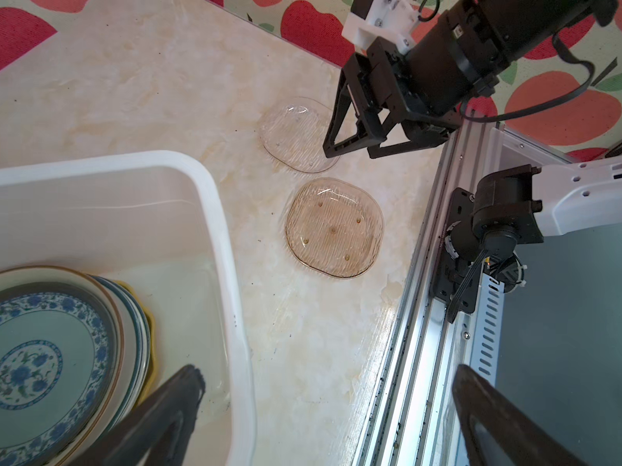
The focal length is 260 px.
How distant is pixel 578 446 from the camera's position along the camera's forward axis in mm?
333

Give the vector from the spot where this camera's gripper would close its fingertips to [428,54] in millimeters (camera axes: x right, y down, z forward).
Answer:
(84, -174, 93)

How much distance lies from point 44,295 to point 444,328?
0.475 metres

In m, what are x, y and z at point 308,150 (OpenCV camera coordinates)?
(-0.003, -0.134, 0.450)

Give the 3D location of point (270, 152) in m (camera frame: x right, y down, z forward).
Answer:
(-0.066, -0.126, 0.439)

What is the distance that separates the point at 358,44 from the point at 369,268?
0.872 feet

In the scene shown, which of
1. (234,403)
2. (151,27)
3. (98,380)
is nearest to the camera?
(234,403)

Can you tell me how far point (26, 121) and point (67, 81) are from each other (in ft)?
0.288

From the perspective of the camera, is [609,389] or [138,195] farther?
[609,389]

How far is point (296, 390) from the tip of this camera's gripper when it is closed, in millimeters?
264

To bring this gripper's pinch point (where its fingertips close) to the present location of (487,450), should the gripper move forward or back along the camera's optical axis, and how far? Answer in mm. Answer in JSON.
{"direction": "back", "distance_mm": 19}

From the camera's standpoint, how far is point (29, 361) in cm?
26.5

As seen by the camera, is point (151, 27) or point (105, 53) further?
point (151, 27)

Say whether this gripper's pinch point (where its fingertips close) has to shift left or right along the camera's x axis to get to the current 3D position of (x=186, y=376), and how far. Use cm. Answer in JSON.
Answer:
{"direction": "left", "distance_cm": 4.6}

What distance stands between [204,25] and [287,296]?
0.531 metres

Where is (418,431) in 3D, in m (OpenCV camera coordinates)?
(0.136, 0.231, 0.323)

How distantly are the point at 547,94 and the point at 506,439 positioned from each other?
631 millimetres

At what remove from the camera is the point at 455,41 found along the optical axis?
0.172m

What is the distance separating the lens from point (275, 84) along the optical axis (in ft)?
1.625

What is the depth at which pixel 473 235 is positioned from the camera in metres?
0.350

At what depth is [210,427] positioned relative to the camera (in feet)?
0.996

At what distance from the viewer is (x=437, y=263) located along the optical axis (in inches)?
15.73

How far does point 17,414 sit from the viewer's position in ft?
0.822

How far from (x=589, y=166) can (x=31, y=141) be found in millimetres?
708

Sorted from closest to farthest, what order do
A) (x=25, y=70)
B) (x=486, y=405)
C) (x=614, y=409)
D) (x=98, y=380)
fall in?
(x=486, y=405) → (x=98, y=380) → (x=614, y=409) → (x=25, y=70)

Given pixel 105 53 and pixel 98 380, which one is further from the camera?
pixel 105 53

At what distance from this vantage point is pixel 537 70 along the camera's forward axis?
1.439 ft
